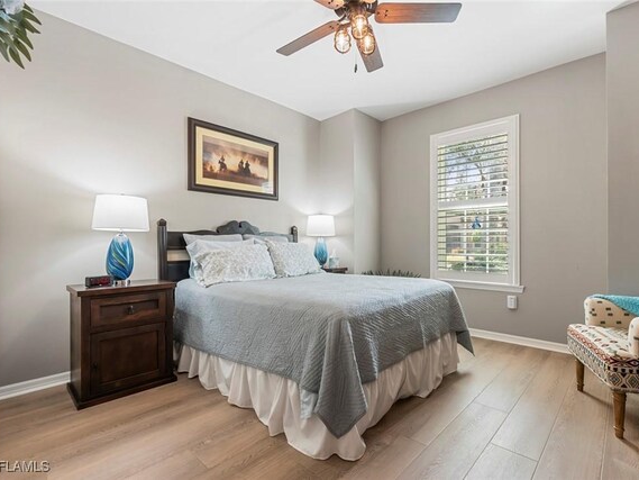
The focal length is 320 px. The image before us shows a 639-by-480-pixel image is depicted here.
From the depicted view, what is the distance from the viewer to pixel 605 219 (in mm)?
2734

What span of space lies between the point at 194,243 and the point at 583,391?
3240 millimetres

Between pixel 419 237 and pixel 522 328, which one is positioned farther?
pixel 419 237

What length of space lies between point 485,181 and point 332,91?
201 cm

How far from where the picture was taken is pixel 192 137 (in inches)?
126

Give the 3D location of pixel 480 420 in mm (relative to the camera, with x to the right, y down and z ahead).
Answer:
(953, 1071, 1845)

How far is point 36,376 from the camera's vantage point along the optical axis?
238 cm

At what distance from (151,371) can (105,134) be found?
1941mm

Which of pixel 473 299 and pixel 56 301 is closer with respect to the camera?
pixel 56 301

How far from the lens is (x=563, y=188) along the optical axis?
9.72 feet

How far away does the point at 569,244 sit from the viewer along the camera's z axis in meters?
2.93

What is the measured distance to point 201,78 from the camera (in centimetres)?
329

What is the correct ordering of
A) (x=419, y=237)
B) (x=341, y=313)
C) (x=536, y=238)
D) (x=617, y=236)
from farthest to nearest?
(x=419, y=237) → (x=536, y=238) → (x=617, y=236) → (x=341, y=313)

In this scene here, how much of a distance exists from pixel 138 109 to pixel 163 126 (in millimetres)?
228

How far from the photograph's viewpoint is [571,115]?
9.57ft

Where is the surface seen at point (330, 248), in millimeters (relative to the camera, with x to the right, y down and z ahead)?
(160, 126, 4376)

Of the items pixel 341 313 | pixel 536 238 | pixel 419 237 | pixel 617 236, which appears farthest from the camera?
pixel 419 237

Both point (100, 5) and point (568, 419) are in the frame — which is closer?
point (568, 419)

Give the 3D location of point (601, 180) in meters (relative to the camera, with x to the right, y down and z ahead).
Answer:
(2.53, -0.53, 2.75)

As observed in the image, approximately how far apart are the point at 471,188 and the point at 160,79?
3406 mm

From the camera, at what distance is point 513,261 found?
128 inches

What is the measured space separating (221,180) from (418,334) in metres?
2.53

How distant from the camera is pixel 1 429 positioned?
1.85 metres
